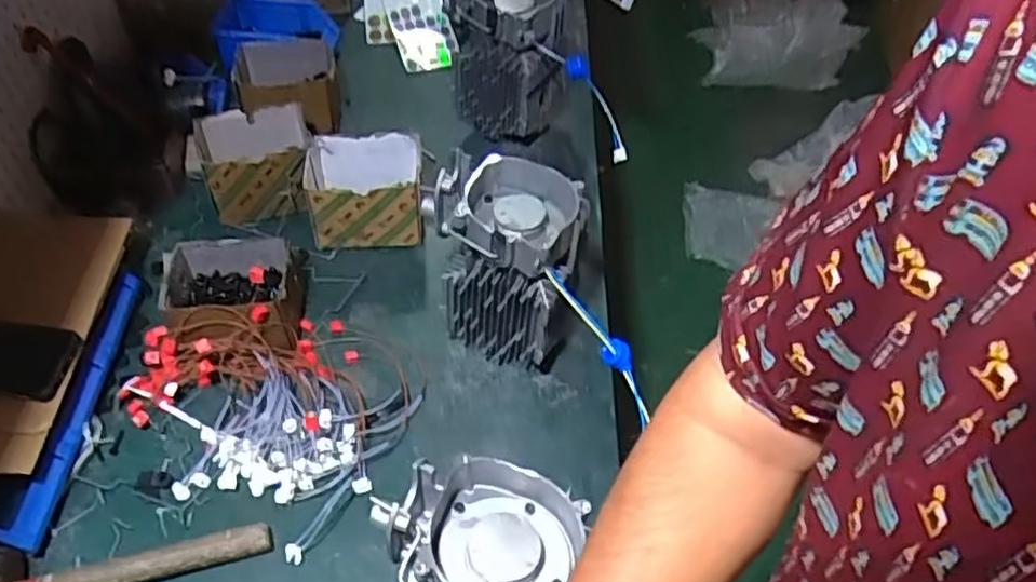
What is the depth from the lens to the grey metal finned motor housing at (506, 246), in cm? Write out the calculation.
Opposite edges: (506, 153), (506, 364)
Actual size parallel to the image plane ≈ 22.9 cm
Size in the image = 364 - 153 = 211 px
Focal length ≈ 740 px
Distance = focal length * actual size / size in the image = 740 * 22.9 / 211 = 80.3 cm
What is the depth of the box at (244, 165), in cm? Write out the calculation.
Opposite edges: (238, 109), (238, 227)
Actual size parallel to the image plane ≈ 15.5 cm
Size in the image = 227 - 109 = 118 px
Distance = focal length * actual size / size in the image = 740 * 15.5 / 118 = 97.2 cm
